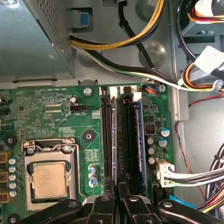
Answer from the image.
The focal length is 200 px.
Query: Is the width of the processor at (49, 179) above 2 centimetres? True or false?
Result: True.
Query: please estimate depth for the black memory sockets at (107, 134)
Roughly is fine. Don't use digits.
Result: Nineteen centimetres.
Query: what is distance of the processor at (49, 179) to the camera
Roughly is fine. Don't use digits.
Result: Eighteen centimetres.
